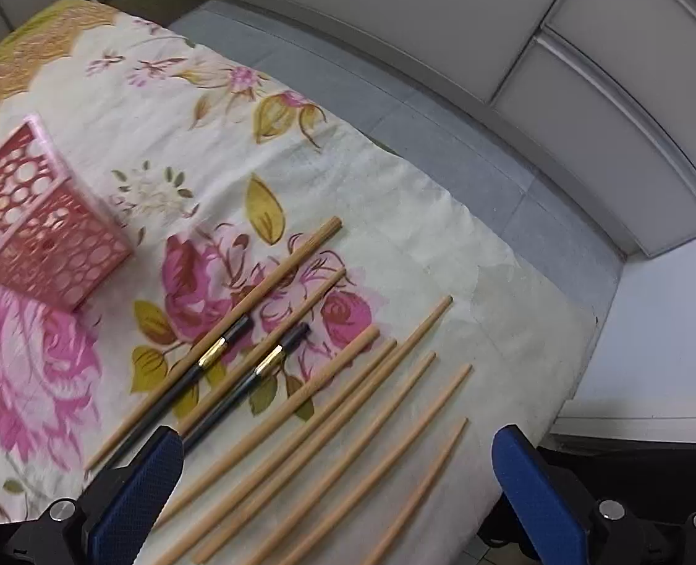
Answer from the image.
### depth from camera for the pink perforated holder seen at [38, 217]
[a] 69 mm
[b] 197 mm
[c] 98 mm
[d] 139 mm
d

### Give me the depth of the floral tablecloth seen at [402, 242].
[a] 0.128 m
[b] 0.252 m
b

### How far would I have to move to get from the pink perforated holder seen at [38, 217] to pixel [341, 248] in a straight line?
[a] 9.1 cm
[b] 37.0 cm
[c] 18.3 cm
c

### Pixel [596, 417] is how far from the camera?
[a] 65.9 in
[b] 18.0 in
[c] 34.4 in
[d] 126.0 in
b

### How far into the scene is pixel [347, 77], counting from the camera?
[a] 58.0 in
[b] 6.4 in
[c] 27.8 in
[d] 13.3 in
c

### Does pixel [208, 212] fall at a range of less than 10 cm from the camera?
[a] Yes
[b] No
b

